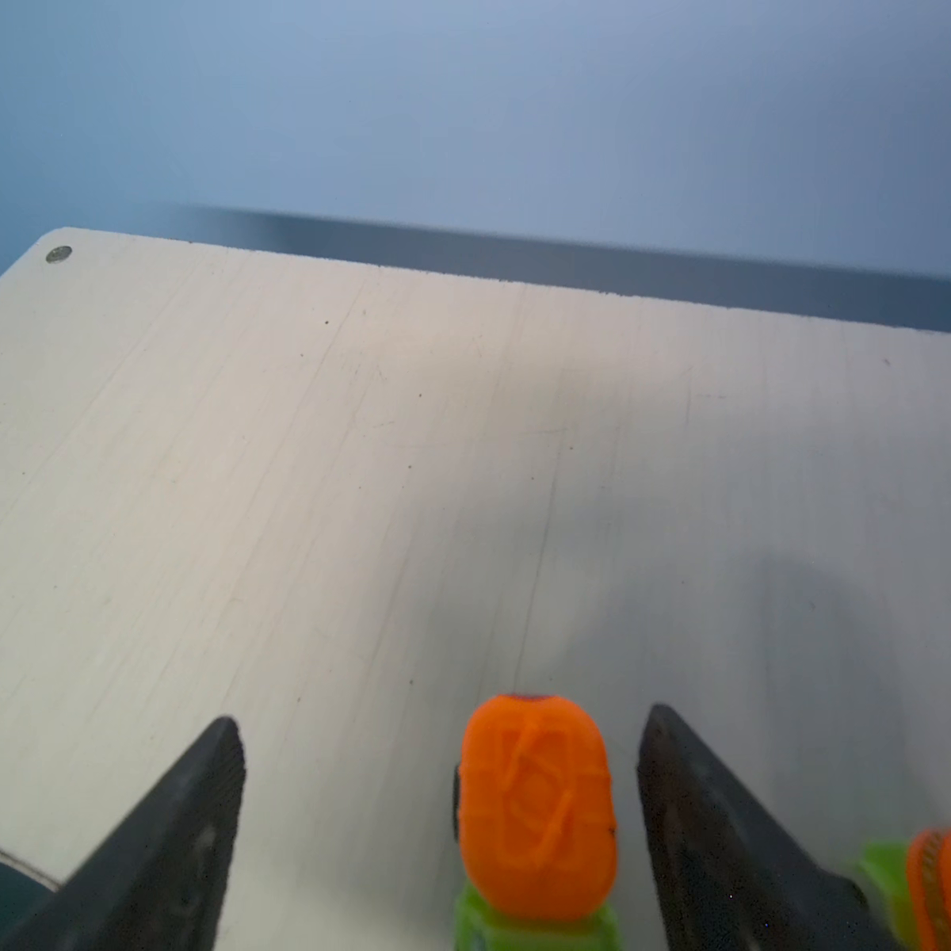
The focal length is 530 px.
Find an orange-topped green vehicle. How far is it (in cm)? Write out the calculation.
Position in the image: (534, 807)
Edges: (455, 823), (616, 823)
Size in pixels = 616 - 455 = 161 px
Actual size ≈ 2.5 cm
Depth = focal length × actual size / size in pixels = 530 × 2.5 / 161 = 8.2 cm
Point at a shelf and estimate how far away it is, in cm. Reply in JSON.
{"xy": [238, 452], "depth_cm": 17.1}
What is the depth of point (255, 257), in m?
0.227
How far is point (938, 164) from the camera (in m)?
0.237
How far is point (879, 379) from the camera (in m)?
0.159
